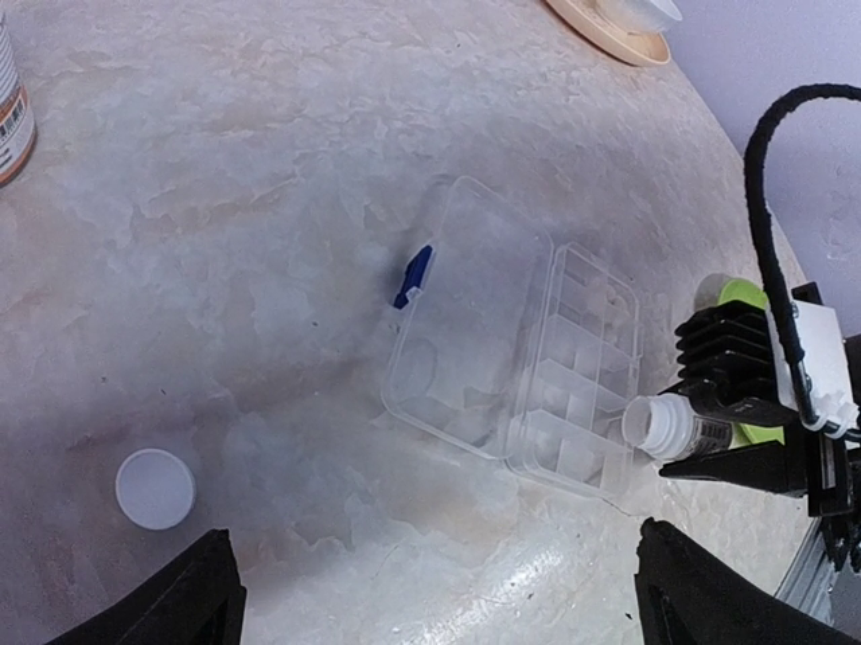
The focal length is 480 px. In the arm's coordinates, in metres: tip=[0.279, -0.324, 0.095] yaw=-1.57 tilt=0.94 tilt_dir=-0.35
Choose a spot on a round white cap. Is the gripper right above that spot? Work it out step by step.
Round white cap: at (154, 480)
Spot straight below the gripper: (340, 539)
Offset right in the picture: about -0.070 m
Offset up in the picture: about 0.016 m
Picture right, in the arm's axes = (cos(yaw), sin(yaw)) = (cos(-1.57), sin(-1.57)) = (0.001, -1.000)
Picture up, in the arm's axes = (-sin(yaw), cos(yaw)) = (1.000, 0.001)
Move = offset right * picture right + offset up * picture up = -0.070 * (0.001, -1.000) + 0.016 * (1.000, 0.001) = (0.016, 0.070) m
New position = tip + move = (0.279, -0.324) + (0.016, 0.070) = (0.295, -0.254) m
Length of the move = sqrt(0.016^2 + 0.070^2) = 0.072 m
Lined up (within 0.02 m)? 0.072 >= 0.02, so no
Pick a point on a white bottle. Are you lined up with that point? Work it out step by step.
White bottle: at (662, 423)
Spot straight below the gripper: (340, 539)
Offset right in the picture: about 0.136 m
Offset up in the picture: about 0.044 m
Picture right, in the arm's axes = (cos(yaw), sin(yaw)) = (cos(-1.57), sin(-1.57)) = (0.001, -1.000)
Picture up, in the arm's axes = (-sin(yaw), cos(yaw)) = (1.000, 0.001)
Move = offset right * picture right + offset up * picture up = 0.136 * (0.001, -1.000) + 0.044 * (1.000, 0.001) = (0.044, -0.136) m
New position = tip + move = (0.279, -0.324) + (0.044, -0.136) = (0.323, -0.460) m
Length of the move = sqrt(0.044^2 + (-0.136)^2) = 0.143 m
Lined up (within 0.02 m)? 0.143 >= 0.02, so no
